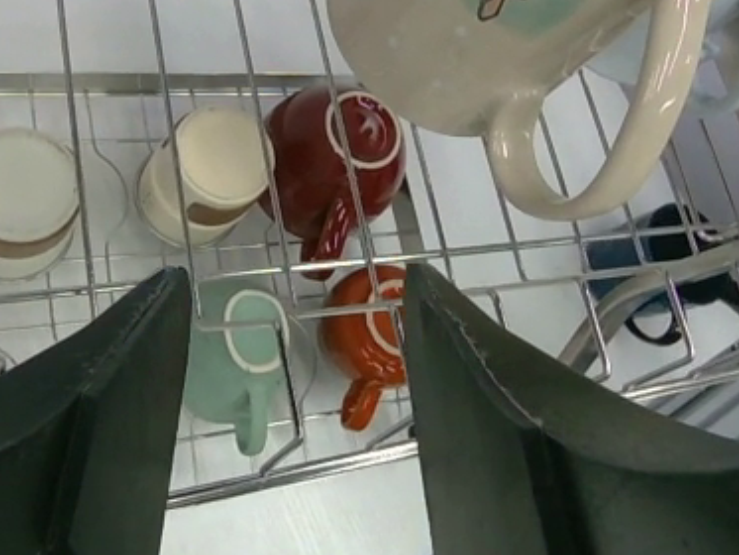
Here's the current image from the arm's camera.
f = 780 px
Q: If I want a cropped picture showing the mint green ceramic mug near (224, 393) without the orange cup near (361, 341), should I cut from the left or right side?
A: Right.
Q: If you crop this photo a little at a time from the bottom edge, which of the red cup near (312, 169) or the mint green ceramic mug near (224, 393) gets cut off first?
A: The mint green ceramic mug.
Q: Name the side of the mint green ceramic mug near (224, 393) where the orange cup near (361, 341) is, right or left.
A: Right.
Q: Would the red cup near (312, 169) have a bigger row number than the mint green ceramic mug near (224, 393) in an image array where row 0 is the top?
A: No.
